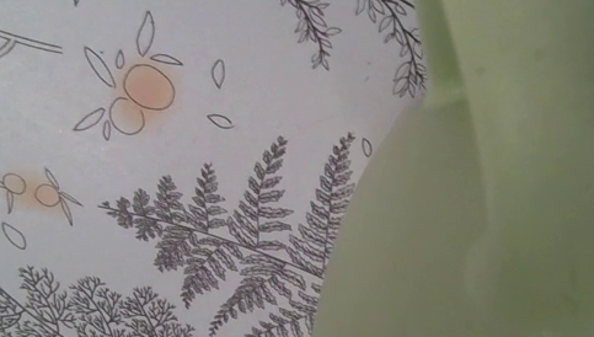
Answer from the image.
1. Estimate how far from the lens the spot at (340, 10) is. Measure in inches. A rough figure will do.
5 inches
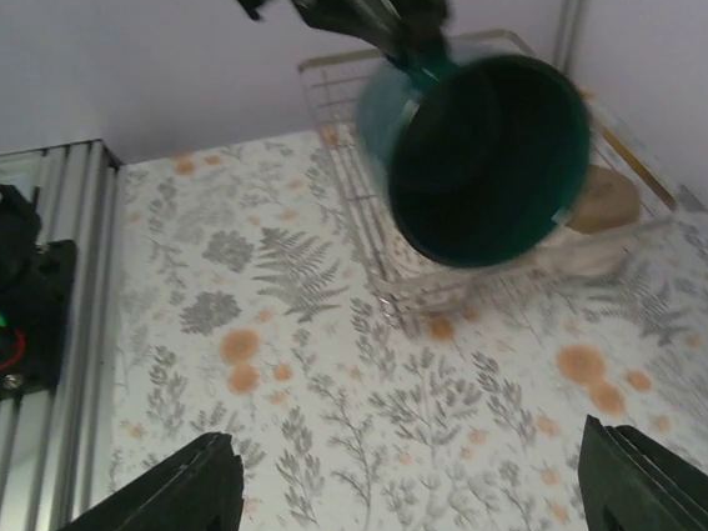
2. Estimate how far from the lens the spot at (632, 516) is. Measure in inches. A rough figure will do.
3 inches
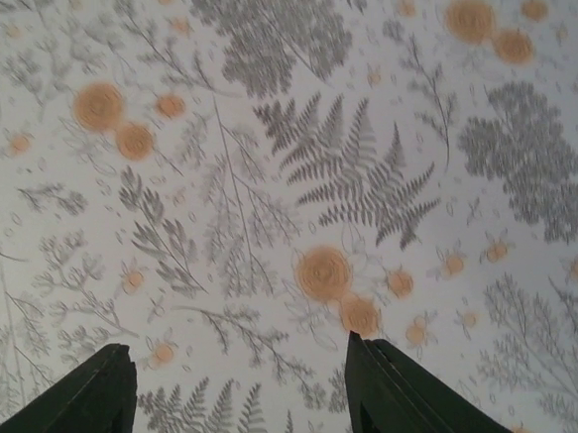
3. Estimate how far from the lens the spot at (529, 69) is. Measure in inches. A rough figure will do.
14 inches
